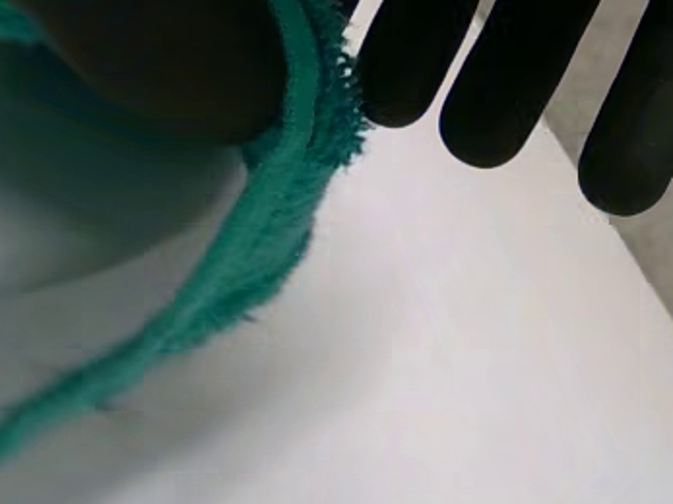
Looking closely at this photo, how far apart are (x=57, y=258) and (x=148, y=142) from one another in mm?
71

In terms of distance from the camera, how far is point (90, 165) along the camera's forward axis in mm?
271

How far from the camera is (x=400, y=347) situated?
34.6 centimetres

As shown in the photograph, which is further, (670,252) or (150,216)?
(670,252)

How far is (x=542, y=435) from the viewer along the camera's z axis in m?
0.393

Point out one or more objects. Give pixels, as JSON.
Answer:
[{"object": "green hem", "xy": [288, 175]}]

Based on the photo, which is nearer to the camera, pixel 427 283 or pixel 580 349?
pixel 427 283

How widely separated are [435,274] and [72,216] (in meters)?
0.200

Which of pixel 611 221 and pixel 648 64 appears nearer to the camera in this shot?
pixel 648 64

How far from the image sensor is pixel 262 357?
285 millimetres

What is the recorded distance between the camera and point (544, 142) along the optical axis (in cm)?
62.4

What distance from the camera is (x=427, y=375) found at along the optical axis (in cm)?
35.0

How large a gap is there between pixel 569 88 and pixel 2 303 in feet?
1.734

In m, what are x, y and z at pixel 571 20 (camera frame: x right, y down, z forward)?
(0.040, -0.040, 0.126)

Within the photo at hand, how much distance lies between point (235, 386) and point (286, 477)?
3.5 centimetres

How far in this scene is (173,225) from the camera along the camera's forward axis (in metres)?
0.283

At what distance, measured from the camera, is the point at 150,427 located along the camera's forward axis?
0.784 feet

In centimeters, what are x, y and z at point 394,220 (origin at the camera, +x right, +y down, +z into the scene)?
(3.1, -1.7, 39.7)
